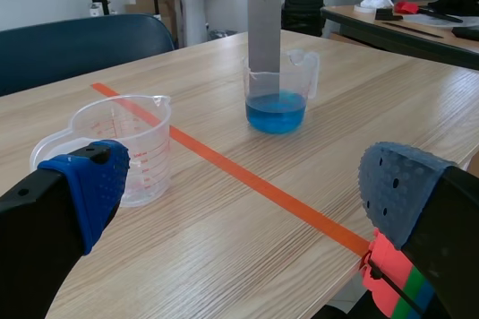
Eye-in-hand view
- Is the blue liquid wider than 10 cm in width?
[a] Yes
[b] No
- b
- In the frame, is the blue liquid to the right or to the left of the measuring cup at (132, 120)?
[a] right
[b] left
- a
